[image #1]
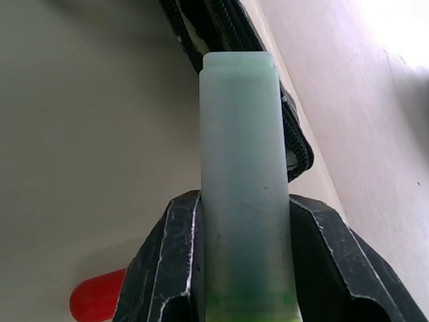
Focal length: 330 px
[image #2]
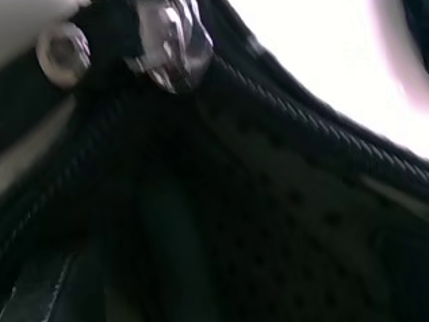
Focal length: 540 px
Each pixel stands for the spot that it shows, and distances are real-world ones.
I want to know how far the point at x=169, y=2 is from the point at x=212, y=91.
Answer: 0.016 meters
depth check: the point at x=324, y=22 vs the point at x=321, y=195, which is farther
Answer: The point at x=324, y=22
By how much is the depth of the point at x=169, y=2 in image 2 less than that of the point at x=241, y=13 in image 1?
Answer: 0.038 meters
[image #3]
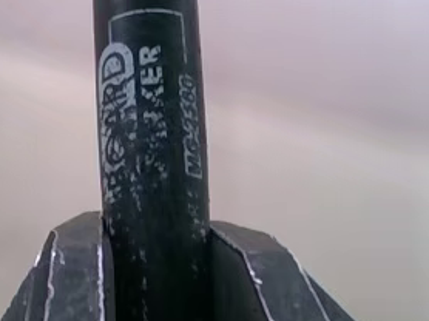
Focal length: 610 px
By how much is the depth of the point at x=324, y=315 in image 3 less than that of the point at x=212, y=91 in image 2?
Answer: 0.020 meters
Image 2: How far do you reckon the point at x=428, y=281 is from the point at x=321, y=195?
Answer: 0.022 meters
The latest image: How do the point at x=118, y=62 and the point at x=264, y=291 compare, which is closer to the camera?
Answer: The point at x=264, y=291
